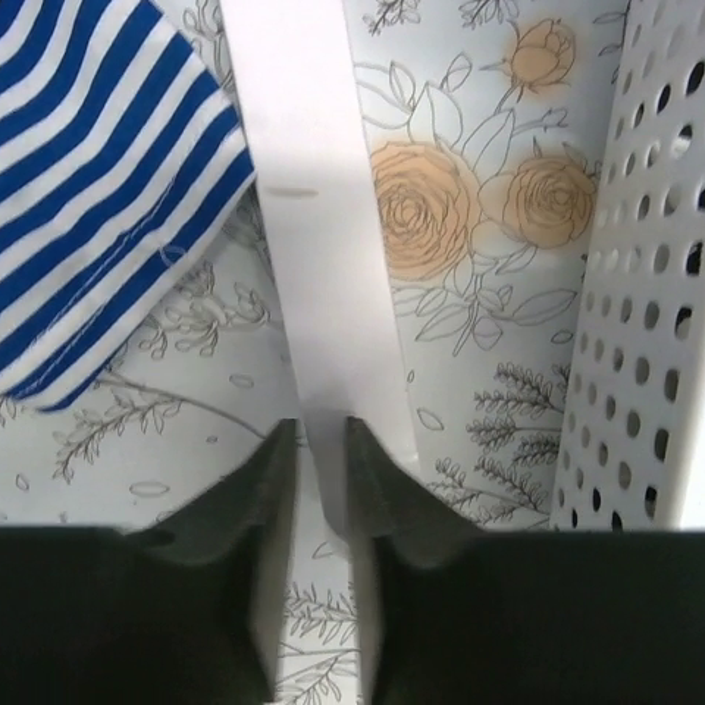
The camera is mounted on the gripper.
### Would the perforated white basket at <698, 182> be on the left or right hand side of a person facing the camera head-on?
left

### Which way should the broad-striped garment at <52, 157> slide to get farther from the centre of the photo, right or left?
left

